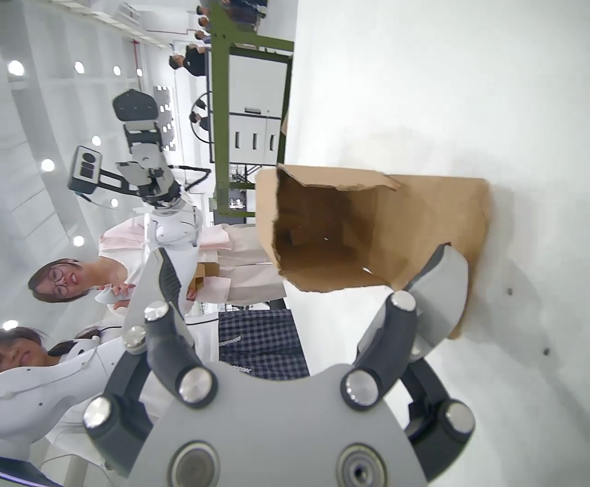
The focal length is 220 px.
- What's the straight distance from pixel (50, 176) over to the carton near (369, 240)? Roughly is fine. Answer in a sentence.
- Pixel (50, 176) and the carton near (369, 240) sit about 539 centimeters from each other.
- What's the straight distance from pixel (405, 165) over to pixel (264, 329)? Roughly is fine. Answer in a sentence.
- Pixel (405, 165) and pixel (264, 329) sit about 76 centimeters from each other.
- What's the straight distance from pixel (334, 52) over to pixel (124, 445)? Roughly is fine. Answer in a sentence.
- Pixel (334, 52) and pixel (124, 445) sit about 31 centimeters from each other.
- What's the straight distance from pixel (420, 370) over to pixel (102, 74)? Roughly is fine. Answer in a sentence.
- Pixel (420, 370) and pixel (102, 74) sit about 714 centimeters from each other.
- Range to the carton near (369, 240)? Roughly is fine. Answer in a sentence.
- The carton near (369, 240) appears at a camera distance of 16 centimeters.
